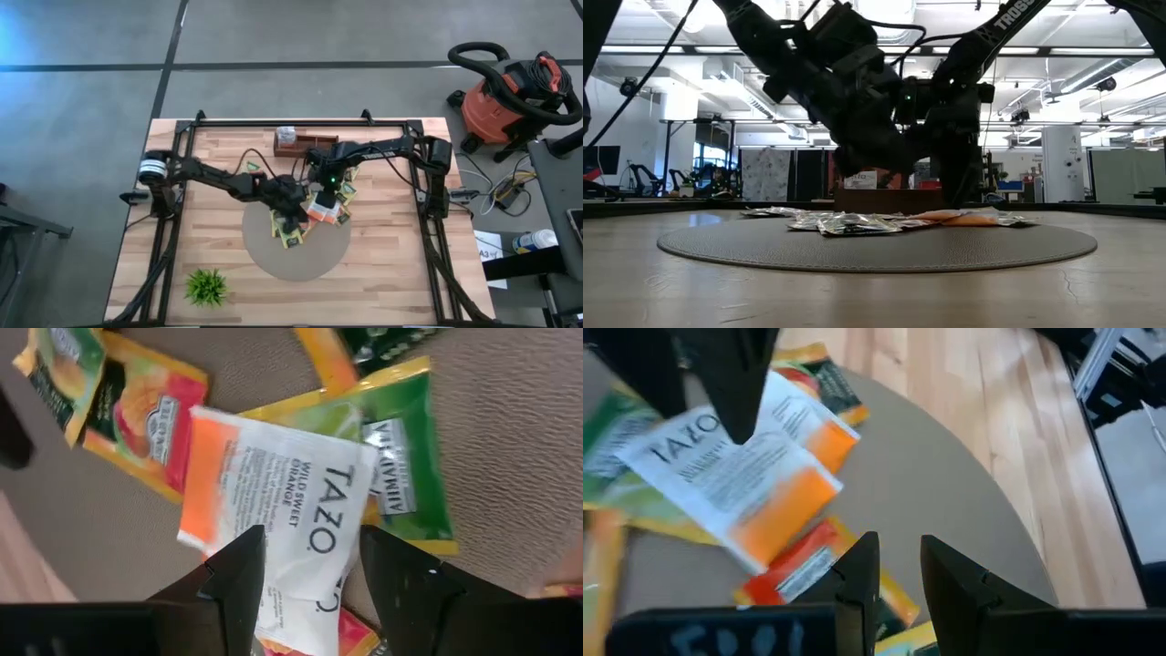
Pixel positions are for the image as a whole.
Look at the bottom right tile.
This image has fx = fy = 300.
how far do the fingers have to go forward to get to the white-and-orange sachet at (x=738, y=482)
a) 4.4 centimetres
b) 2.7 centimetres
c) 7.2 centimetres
a
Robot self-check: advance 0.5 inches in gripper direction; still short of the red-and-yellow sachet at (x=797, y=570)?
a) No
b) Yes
b
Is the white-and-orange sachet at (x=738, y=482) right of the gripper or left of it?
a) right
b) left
b
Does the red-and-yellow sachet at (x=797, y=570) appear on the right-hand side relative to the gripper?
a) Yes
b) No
b
